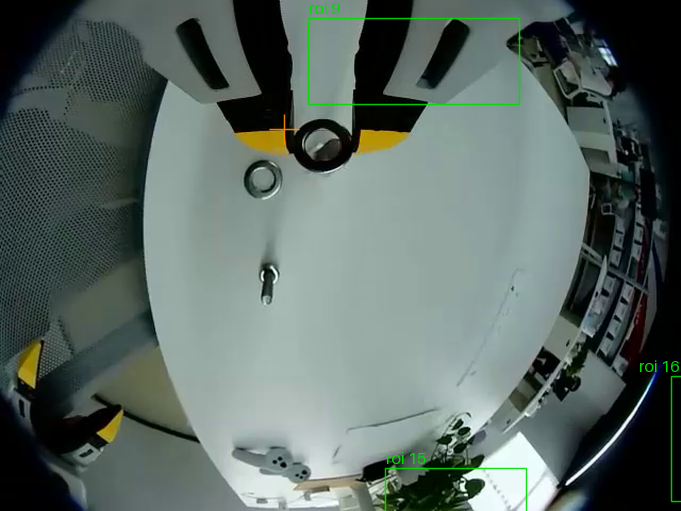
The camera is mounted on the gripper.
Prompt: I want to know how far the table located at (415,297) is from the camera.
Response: approx. 27.7 centimetres

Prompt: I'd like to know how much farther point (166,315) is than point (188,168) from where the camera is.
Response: approx. 3.8 centimetres

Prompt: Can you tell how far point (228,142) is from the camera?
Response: approx. 18.4 centimetres

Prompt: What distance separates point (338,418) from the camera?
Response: approx. 33.8 centimetres

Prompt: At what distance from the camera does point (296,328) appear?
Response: approx. 25.6 centimetres

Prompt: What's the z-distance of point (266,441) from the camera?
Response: approx. 33.6 centimetres

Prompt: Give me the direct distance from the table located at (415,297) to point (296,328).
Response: approx. 15.8 centimetres

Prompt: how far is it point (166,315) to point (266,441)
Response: approx. 34.7 centimetres

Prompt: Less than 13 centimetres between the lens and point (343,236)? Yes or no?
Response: no

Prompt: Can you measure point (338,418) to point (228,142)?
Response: approx. 46.2 centimetres

